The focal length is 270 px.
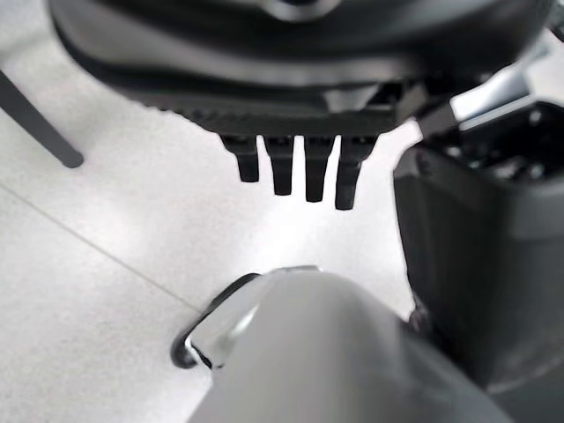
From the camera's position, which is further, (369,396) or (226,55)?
(369,396)

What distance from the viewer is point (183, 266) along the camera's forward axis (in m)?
0.44

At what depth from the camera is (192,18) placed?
0.140 feet

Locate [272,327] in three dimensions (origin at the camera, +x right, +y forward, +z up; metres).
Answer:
(-0.012, 0.138, -0.055)

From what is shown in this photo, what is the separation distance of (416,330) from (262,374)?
2.46 inches

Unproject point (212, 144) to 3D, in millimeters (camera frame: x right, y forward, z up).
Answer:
(-154, 497, 141)

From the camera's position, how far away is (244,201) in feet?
1.61

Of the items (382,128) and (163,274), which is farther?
(163,274)

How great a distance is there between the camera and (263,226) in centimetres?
49.1

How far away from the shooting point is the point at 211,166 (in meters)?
0.49

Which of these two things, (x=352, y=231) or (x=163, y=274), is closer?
(x=163, y=274)

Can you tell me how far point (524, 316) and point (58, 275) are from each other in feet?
1.71

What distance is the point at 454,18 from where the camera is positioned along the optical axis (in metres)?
0.04

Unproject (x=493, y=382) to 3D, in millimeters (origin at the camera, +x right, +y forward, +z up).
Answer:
(45, 60, -36)

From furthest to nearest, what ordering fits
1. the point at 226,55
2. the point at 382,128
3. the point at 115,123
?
the point at 115,123 > the point at 382,128 > the point at 226,55

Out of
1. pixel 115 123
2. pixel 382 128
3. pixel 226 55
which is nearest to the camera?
pixel 226 55

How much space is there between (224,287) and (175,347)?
0.362 ft

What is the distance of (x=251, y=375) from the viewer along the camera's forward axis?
0.11m

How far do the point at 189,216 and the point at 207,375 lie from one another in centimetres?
25.6

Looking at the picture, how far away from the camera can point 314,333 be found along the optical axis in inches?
4.37

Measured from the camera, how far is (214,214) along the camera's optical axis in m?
0.47

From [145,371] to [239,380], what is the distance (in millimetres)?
370
